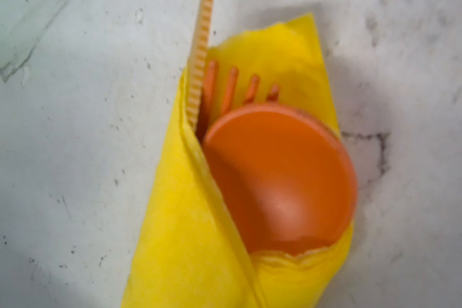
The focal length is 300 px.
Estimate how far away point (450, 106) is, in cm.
6.8
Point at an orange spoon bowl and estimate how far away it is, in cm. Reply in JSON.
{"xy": [283, 173], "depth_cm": 7.6}
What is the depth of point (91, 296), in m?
0.14
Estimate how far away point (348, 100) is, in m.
0.08
